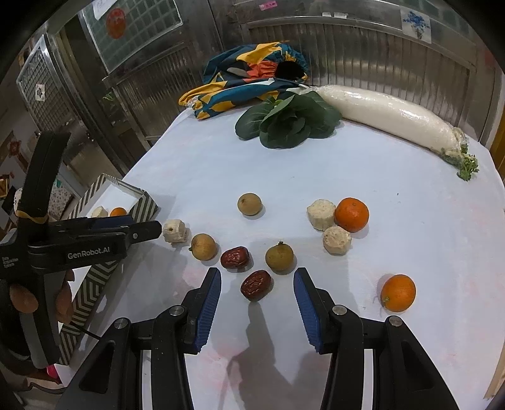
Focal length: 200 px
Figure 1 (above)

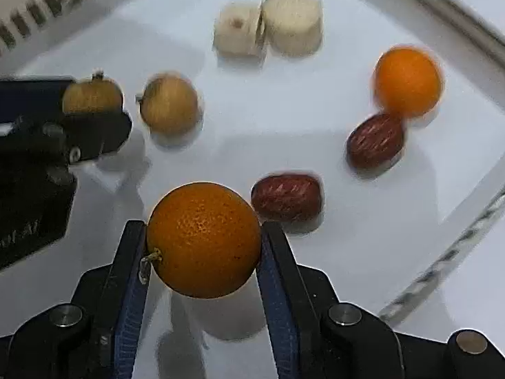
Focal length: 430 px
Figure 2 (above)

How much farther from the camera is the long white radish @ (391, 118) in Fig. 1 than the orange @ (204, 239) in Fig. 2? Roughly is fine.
118 millimetres
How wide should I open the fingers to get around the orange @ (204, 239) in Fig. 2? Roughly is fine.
about 30 millimetres
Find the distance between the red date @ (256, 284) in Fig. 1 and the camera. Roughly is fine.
about 159 millimetres
